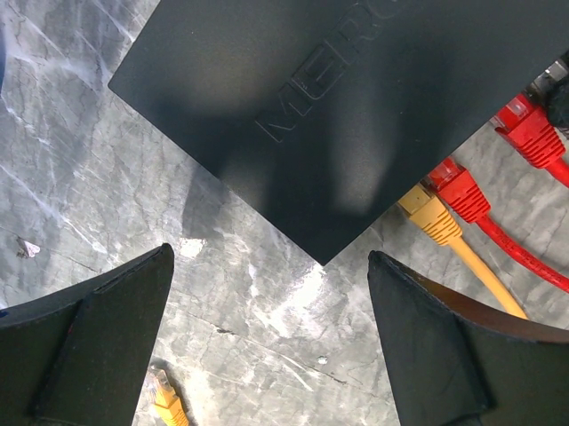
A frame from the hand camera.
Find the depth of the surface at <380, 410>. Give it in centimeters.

The depth is 19.9 cm.

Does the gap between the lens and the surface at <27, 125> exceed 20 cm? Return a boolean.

false

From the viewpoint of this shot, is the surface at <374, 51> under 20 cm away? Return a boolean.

true

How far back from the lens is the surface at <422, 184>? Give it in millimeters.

Roughly 133 mm from the viewpoint.

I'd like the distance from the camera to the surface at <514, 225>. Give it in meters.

I'd say 0.149 m.

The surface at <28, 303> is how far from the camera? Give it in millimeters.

Depth: 88 mm.

